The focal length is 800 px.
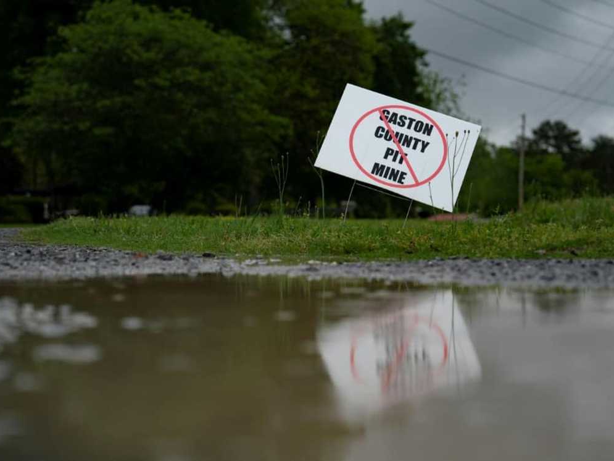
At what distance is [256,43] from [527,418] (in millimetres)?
42551

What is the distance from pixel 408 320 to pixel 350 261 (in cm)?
462

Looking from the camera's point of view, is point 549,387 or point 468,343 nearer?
point 549,387

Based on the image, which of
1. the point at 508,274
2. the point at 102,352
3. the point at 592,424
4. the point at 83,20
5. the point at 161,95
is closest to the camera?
the point at 592,424

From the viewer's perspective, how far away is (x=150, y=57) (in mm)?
30631

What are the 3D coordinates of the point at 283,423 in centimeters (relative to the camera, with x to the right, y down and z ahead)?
(-9, 70, 292)

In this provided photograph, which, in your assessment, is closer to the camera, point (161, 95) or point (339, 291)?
point (339, 291)

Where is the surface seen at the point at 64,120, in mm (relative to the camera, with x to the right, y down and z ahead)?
(-9254, -4203, 30548)

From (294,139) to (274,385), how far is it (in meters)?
42.5

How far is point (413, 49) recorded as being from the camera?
185 feet

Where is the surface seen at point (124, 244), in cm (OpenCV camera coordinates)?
(-295, 22, 1294)

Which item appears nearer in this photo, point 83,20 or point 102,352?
point 102,352

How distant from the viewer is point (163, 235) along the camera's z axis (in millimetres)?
14181

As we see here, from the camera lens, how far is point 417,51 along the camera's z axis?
185 ft

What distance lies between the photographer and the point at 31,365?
3.76 m

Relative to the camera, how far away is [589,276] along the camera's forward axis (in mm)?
7561

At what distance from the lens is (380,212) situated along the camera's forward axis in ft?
171

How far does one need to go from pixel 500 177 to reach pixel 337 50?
2437 centimetres

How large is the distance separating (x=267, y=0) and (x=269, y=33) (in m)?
2.59

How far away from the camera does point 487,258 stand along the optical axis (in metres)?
9.78

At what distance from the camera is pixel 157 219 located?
61.8ft

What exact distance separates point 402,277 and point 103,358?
434 cm

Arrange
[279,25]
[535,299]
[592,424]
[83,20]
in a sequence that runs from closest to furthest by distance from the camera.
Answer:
[592,424]
[535,299]
[83,20]
[279,25]
